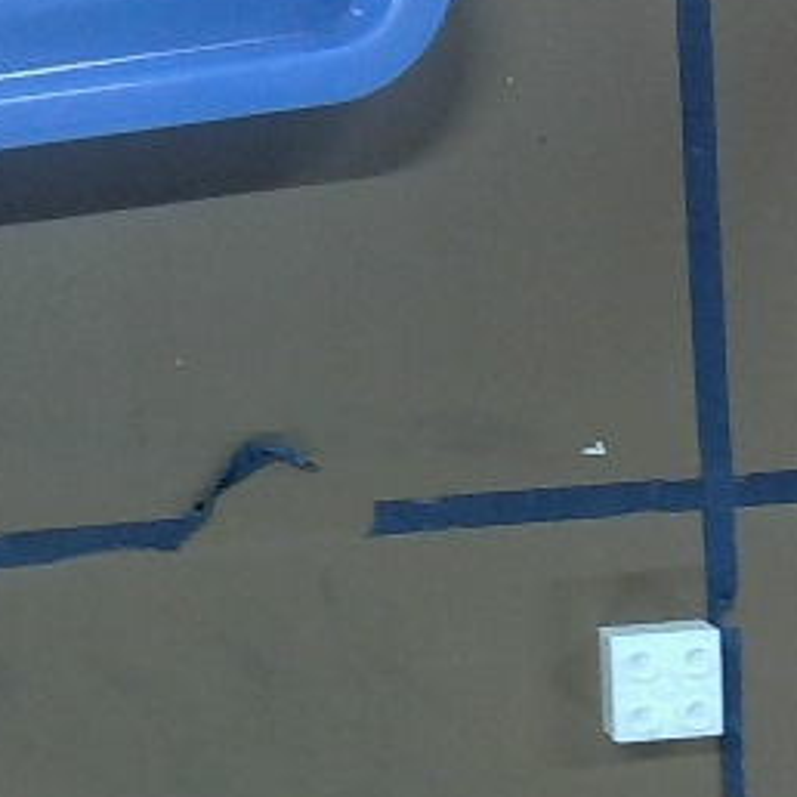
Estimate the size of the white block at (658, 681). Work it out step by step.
Physical size ≈ 3.4 cm
Opposite edges: (605, 684), (722, 679)
Size in the image = √((722 - 605)² + (684 - 679)²) = 117 px
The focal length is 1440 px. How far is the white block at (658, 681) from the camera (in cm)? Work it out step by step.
Distance from the camera = focal length × physical size / size in the image = 1440 × 3.4 / 117 = 41.8 cm
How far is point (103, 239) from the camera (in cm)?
41.2
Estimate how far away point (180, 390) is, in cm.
41.8
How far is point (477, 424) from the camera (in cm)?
42.4
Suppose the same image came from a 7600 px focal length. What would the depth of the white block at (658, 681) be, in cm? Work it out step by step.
Distance from the camera = focal length × physical size / size in the image = 7600 × 3.4 / 117 = 220.9 cm
